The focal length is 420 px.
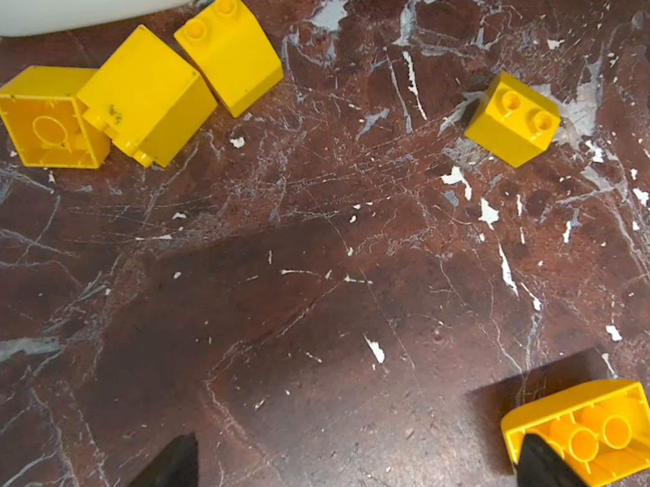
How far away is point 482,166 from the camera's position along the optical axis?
20.4cm

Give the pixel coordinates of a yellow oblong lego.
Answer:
[596,432]

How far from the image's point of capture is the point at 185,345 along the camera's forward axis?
0.644 ft

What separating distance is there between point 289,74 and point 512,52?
117mm

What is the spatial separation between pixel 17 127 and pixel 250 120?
0.09 m

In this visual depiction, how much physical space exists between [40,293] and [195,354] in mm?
73

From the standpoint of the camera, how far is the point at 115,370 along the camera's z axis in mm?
195

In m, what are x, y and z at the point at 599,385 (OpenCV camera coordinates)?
(0.124, 0.060, 0.183)

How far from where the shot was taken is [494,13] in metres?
0.21

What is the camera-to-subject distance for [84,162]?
7.53 inches

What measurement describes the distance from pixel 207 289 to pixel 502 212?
0.479 feet

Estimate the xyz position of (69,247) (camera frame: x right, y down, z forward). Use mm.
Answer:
(-115, 1, 199)

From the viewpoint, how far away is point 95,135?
7.44 inches

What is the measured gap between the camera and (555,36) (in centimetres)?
21.0

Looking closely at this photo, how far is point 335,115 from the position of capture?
0.674 ft
